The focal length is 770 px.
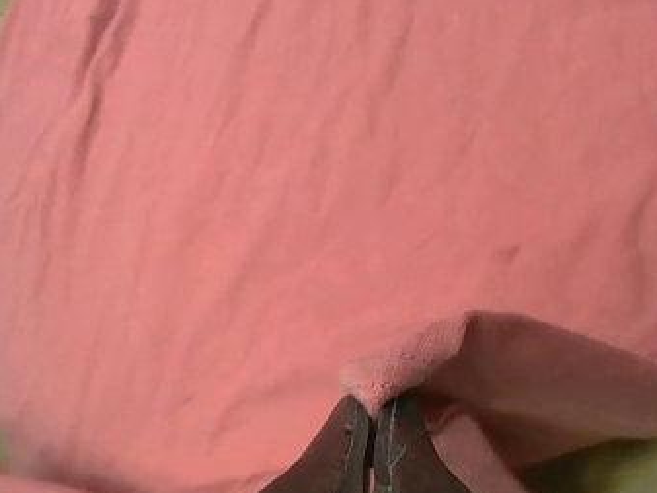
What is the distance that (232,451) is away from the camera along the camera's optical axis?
0.42 meters

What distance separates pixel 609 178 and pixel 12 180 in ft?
1.68

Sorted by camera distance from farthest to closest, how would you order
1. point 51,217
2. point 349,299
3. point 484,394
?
point 51,217 > point 349,299 > point 484,394

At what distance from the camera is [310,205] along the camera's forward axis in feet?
1.25

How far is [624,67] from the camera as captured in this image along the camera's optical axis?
266 mm

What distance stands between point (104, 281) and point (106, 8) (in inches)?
7.16

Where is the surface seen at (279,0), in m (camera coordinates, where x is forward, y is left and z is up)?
(0.408, 0.024, 0.125)

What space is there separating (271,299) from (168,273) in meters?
0.10

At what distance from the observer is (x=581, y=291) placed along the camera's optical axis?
0.894 ft

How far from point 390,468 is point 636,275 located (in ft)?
0.62

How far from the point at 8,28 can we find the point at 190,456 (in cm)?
40.2

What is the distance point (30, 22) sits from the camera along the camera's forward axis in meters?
0.63

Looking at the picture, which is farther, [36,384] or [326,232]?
[36,384]

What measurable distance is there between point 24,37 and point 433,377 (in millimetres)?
583

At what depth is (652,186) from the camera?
255 millimetres

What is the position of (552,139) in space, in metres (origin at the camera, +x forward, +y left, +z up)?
(0.286, -0.084, 0.040)

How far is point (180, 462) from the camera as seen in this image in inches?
17.87

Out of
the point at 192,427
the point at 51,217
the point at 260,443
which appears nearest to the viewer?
the point at 260,443

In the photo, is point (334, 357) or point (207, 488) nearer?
point (334, 357)

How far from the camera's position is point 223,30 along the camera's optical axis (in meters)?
0.44

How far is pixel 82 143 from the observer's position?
0.56 metres

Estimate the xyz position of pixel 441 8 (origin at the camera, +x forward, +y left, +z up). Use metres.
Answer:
(0.330, -0.048, 0.100)

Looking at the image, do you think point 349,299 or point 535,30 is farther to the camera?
point 349,299
